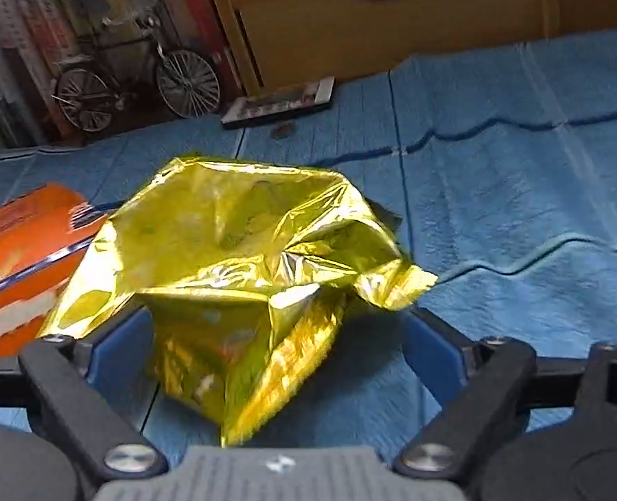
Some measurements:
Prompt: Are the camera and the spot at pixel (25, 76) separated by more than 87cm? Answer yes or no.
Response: No.

